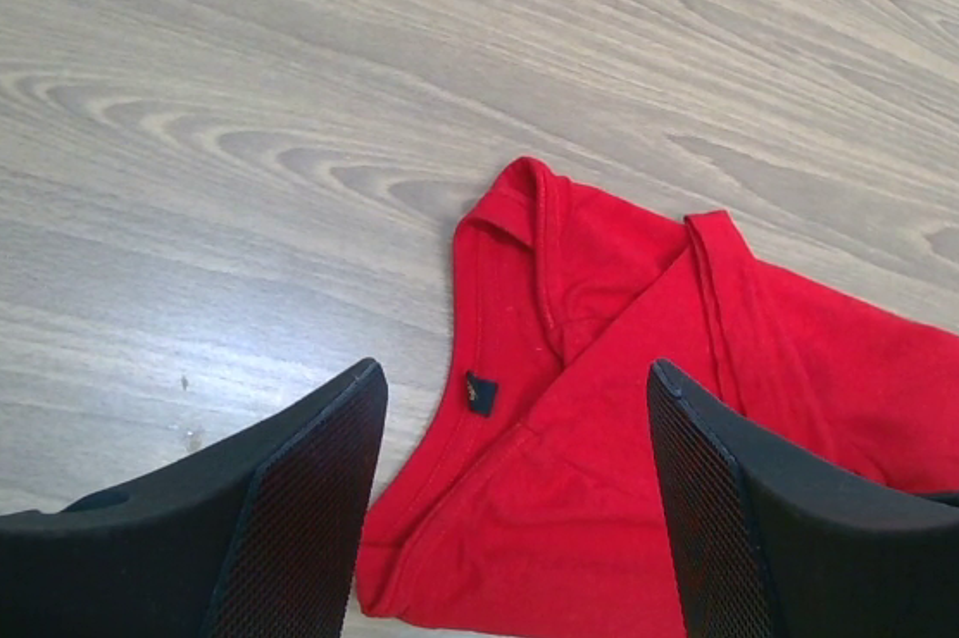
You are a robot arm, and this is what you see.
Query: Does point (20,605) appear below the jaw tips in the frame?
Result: yes
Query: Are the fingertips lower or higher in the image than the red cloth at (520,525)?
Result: higher
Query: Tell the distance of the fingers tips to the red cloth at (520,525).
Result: 17.1 centimeters
